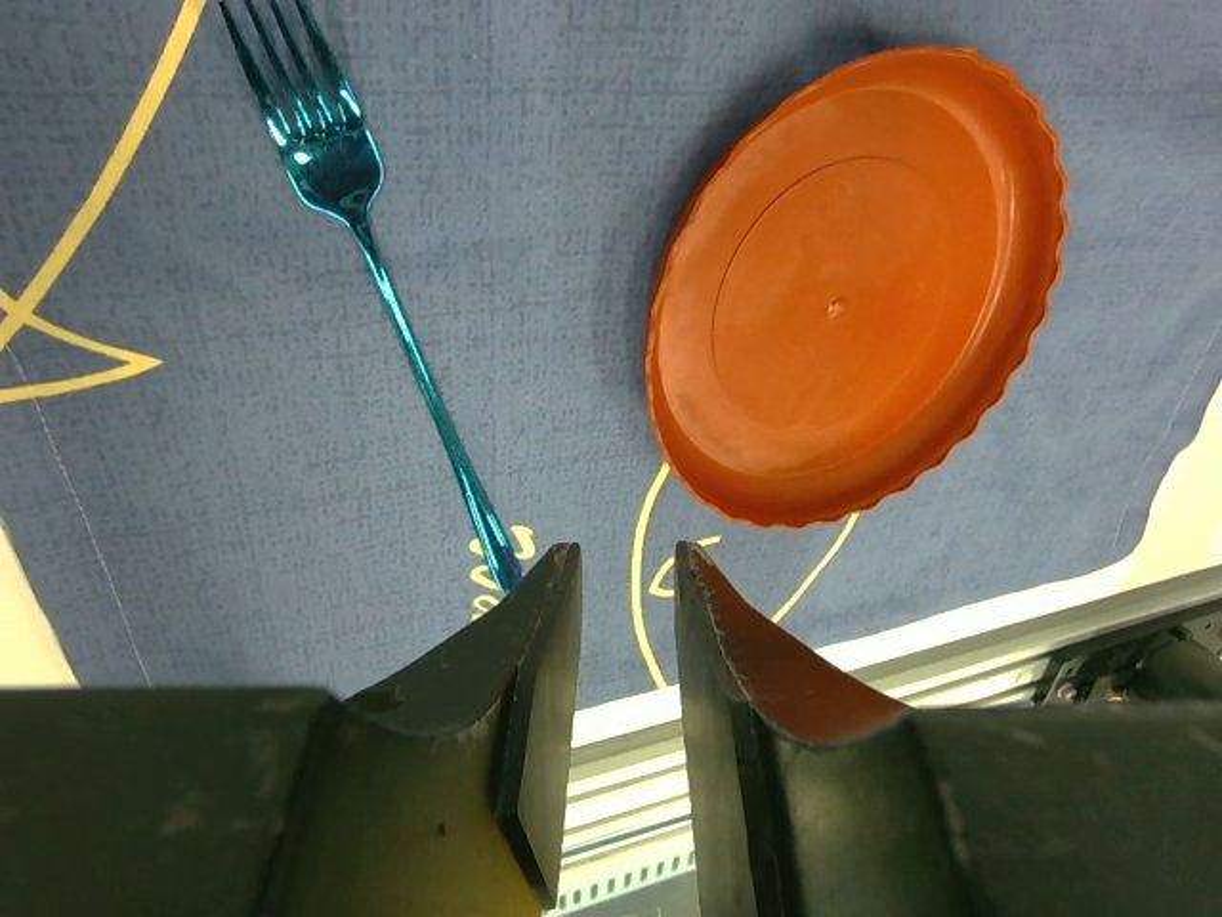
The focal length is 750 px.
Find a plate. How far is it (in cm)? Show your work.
Pixel: (863, 262)
Edge pixels: (689, 488), (1019, 87)
Apparent size = √((1019 - 689)² + (488 - 87)²) = 519 px
Real size ≈ 17.1 cm
Distance = focal length · real size / apparent size = 750 · 17.1 / 519 = 24.7 cm
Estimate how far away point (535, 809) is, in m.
0.073
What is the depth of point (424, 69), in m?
0.192
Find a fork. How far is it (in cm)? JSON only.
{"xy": [312, 113], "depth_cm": 18.8}
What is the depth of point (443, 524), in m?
0.272
